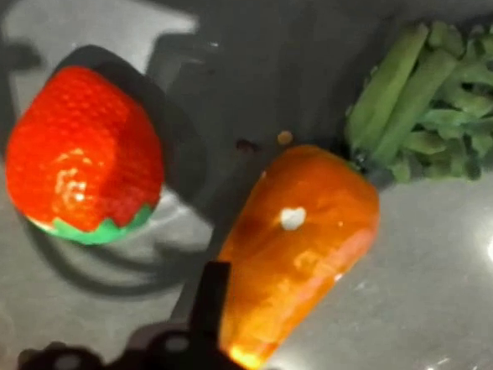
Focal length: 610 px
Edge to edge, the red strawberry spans 0.04 m.
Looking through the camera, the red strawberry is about 0.17 m away.
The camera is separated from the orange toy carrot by 0.18 m.
